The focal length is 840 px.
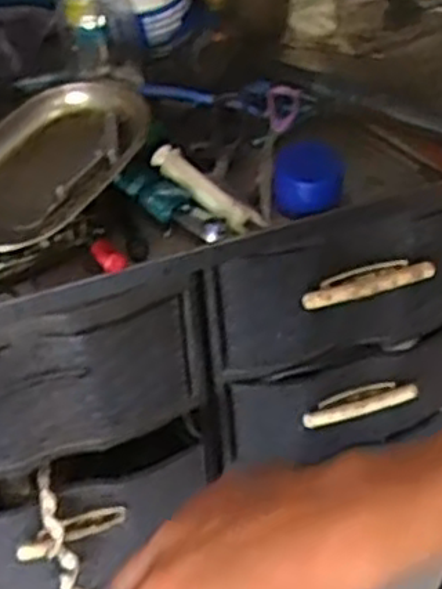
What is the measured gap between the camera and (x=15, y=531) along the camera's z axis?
2.989ft

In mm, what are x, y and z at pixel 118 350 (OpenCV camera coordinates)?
(-100, 53, 825)

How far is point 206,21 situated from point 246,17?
0.161 feet

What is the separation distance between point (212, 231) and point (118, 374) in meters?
0.20

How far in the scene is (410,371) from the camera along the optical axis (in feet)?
3.35

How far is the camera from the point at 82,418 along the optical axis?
34.60 inches

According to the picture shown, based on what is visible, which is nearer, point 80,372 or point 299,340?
point 80,372

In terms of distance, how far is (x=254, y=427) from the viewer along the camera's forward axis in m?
1.03

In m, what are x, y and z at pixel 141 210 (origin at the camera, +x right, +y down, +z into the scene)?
(-0.074, -0.078, 0.779)

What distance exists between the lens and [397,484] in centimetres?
37.9

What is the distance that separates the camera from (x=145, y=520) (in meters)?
1.04

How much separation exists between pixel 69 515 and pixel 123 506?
0.192 feet

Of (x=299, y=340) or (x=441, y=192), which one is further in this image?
(x=299, y=340)

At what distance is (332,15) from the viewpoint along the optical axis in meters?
1.01

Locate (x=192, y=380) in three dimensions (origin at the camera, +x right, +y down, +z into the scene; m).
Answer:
(-0.031, 0.092, 0.923)

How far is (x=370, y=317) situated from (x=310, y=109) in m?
0.24

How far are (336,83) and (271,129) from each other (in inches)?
3.88

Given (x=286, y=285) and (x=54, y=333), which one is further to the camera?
(x=286, y=285)

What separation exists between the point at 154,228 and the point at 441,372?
471mm

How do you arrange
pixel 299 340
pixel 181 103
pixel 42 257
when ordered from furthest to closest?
pixel 299 340, pixel 181 103, pixel 42 257

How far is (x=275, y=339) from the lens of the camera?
36.39 inches

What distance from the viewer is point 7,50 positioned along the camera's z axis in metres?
0.89

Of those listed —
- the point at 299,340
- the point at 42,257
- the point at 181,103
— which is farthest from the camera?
the point at 299,340
